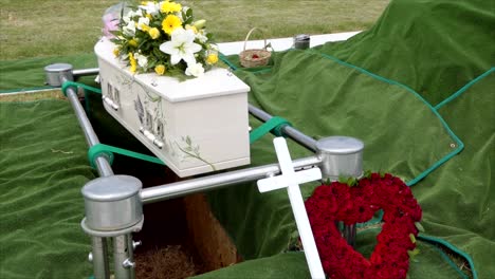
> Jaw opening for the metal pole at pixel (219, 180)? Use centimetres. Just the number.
5
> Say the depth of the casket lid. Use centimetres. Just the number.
436
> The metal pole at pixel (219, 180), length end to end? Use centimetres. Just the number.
77
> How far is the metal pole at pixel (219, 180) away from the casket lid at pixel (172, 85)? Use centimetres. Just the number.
74
